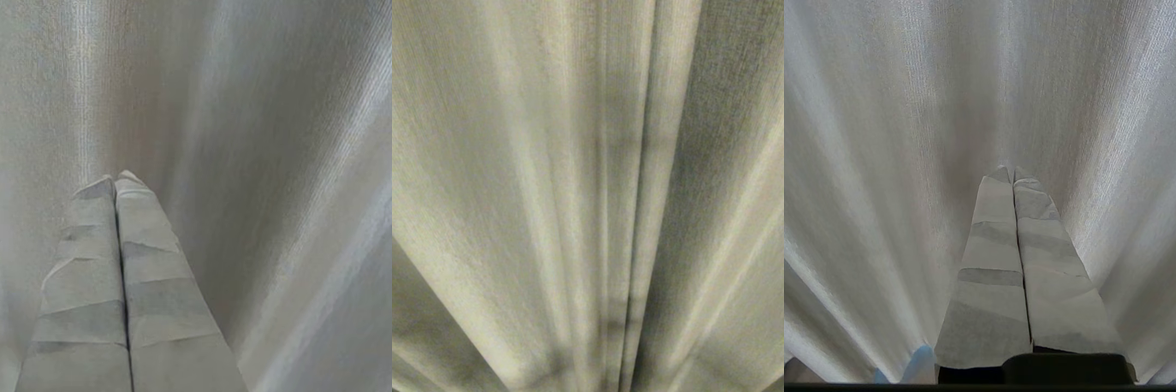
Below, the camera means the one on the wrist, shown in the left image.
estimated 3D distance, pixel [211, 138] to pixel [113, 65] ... 135 mm
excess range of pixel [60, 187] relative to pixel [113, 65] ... 79 mm
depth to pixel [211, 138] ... 588 mm
